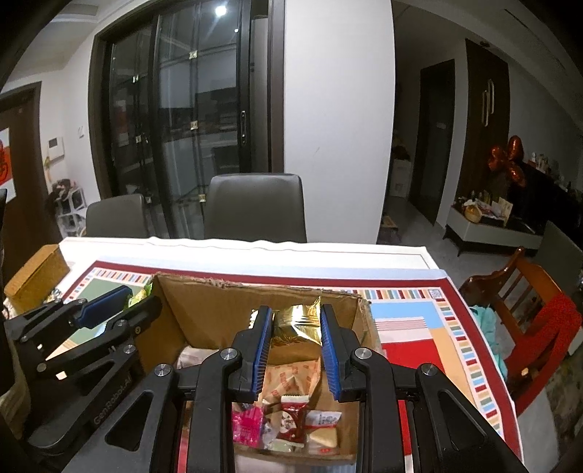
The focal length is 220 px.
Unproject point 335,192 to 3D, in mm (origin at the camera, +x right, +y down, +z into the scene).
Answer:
(229, -332, 1236)

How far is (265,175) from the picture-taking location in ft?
2.602

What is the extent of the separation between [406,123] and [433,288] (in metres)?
3.398

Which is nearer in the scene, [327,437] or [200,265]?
[327,437]

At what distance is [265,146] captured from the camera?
3.942ft

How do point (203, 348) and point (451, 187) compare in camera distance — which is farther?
point (451, 187)

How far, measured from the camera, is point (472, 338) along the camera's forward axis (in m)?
0.292

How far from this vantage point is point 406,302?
0.390 m

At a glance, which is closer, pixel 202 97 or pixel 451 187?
pixel 202 97

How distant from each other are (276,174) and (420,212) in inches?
103.88

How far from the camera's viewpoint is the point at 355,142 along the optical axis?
3.519 ft

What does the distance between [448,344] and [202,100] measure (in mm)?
1568

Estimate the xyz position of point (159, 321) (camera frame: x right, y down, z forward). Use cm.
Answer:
(-16.1, 8.4, 22.3)

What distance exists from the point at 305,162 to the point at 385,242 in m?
0.883

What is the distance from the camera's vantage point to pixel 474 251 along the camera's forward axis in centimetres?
180.2

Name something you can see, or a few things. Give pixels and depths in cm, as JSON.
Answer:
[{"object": "gold foil snack packet", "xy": [297, 324], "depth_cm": 11.0}, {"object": "red-and-white packet", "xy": [293, 417], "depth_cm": 18.8}]

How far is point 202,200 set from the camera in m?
1.443

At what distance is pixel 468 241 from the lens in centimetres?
168.2
